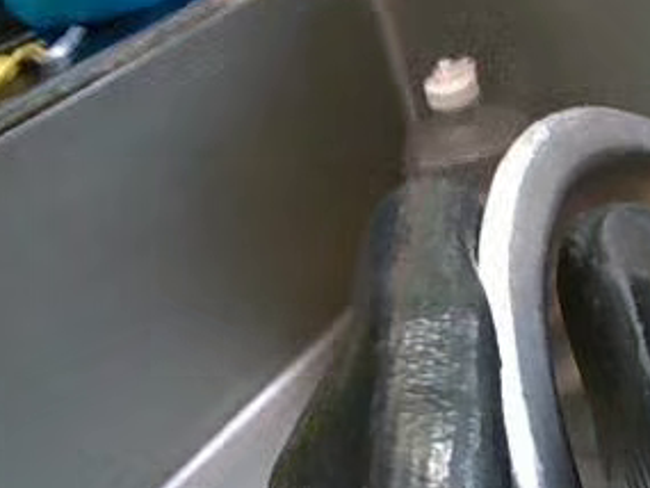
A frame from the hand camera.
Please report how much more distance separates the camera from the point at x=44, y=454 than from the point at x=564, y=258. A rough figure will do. The point at x=44, y=454 sits 38 cm further back.
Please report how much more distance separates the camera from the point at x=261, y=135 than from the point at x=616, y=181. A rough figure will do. The point at x=261, y=135 sits 39 cm further back.
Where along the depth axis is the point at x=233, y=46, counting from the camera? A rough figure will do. The camera is 50 cm from the point at x=233, y=46.
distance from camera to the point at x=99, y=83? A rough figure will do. 46 cm.
